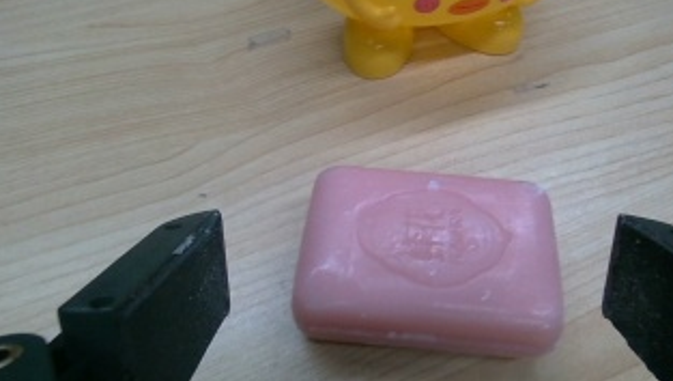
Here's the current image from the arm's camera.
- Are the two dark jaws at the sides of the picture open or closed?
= They are open.
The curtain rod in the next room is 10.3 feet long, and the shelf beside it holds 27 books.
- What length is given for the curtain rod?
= 10.3 feet
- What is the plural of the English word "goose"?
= The plural of "goose" is "geese".
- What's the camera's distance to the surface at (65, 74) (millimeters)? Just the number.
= 220
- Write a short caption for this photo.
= A pink bar of soap sits between dark gripper jaws.
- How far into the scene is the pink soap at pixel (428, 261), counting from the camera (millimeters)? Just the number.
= 130
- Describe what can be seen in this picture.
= A pink bar of soap lies on a light wood-grain surface between two dark gripper jaws, with the lower part of a shiny yellow object at the top edge.
